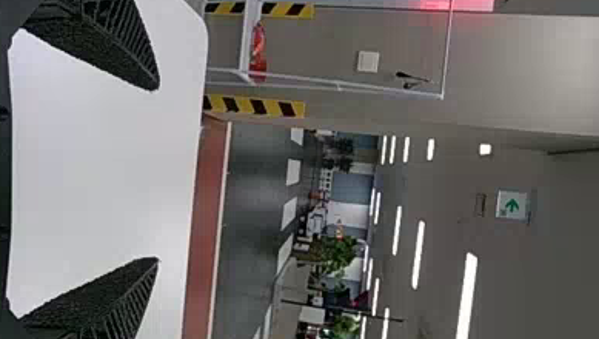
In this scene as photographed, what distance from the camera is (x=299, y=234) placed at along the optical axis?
950.7 centimetres

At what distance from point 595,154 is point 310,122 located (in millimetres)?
1897

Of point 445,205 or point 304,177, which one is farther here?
point 304,177

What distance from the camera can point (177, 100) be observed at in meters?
0.513

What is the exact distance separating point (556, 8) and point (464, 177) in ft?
6.977

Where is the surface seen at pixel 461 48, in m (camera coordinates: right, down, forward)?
(0.969, -0.726, 2.020)

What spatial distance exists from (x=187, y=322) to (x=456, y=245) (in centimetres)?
360.2

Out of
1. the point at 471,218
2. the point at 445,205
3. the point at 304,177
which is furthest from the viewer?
the point at 304,177

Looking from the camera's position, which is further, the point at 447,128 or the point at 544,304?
the point at 544,304

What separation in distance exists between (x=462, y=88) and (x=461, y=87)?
0.51 inches

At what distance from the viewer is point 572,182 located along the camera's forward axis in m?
2.410

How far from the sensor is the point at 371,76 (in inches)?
81.95

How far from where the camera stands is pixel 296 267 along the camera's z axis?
843.7 centimetres

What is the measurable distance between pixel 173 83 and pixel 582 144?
2552 millimetres

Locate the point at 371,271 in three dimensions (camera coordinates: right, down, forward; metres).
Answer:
(2.408, 3.426, 11.154)

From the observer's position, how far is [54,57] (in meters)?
0.290

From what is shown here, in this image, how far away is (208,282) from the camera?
9.738 feet

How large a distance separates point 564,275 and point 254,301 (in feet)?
12.093

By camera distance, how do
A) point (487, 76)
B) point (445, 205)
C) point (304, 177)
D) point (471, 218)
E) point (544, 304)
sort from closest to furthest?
1. point (487, 76)
2. point (544, 304)
3. point (471, 218)
4. point (445, 205)
5. point (304, 177)

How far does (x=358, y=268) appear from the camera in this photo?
11.318 m

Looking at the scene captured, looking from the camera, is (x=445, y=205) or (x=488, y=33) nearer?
(x=488, y=33)

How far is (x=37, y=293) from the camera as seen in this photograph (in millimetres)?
296

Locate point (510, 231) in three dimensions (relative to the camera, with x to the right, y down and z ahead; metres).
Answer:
(1.993, 0.591, 3.175)
